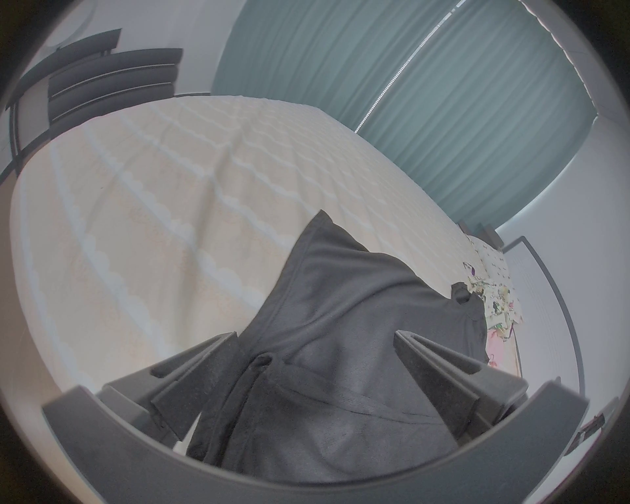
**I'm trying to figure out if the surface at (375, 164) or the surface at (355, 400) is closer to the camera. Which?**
The surface at (355, 400) is closer to the camera.

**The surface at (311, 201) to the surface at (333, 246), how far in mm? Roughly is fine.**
It's about 95 mm.

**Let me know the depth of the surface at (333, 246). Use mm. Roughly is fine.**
The surface at (333, 246) sits about 214 mm away.

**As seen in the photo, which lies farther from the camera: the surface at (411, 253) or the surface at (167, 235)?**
I think the surface at (411, 253).

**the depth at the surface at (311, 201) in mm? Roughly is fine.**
The camera is 267 mm from the surface at (311, 201).

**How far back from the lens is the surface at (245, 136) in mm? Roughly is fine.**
About 292 mm from the camera.

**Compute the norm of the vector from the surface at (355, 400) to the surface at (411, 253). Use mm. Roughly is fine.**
About 326 mm apart.

